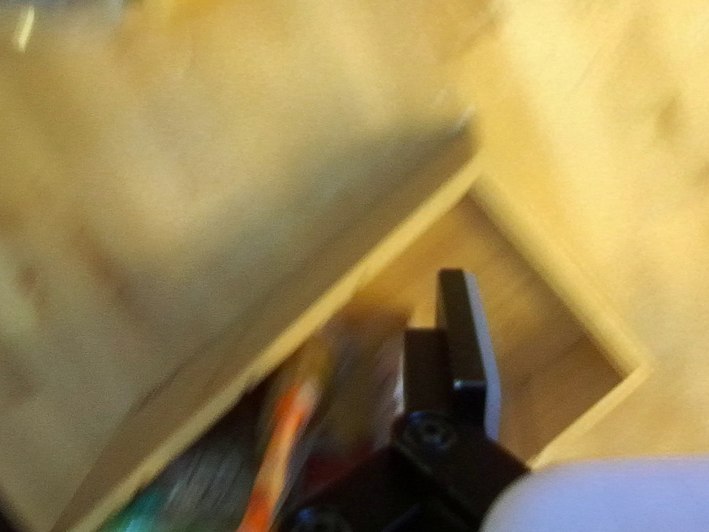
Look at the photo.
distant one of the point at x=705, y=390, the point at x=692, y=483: the point at x=705, y=390
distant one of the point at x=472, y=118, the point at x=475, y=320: the point at x=472, y=118
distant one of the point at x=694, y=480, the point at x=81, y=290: the point at x=81, y=290
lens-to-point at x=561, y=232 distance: 350 mm
